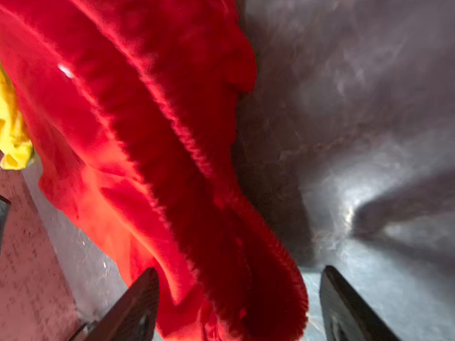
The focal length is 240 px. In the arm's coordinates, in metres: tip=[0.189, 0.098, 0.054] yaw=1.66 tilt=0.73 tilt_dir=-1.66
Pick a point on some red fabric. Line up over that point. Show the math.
Red fabric: pixel (116, 6)
Going straight down, the gripper lands at: (288, 225)
Gap right in the image ≈ -0.040 m
Gap up in the image ≈ 0.091 m
Image right, in the arm's axes = (cos(yaw), sin(yaw)) = (cos(1.66), sin(1.66)) = (-0.089, 0.996)
Image up, in the arm's axes = (-sin(yaw), cos(yaw)) = (-0.996, -0.089)
Move = gap right × image right + gap up × image up = -0.040 × (-0.089, 0.996) + 0.091 × (-0.996, -0.089) = (-0.087, -0.048) m
Goal = tip + move = (0.189, 0.098) + (-0.087, -0.048) = (0.102, 0.050) m
Length of the move = √((-0.087)² + (-0.048)²) = 0.099 m
Already lined up (within 0.02 m)? 0.099 ≥ 0.02, so no
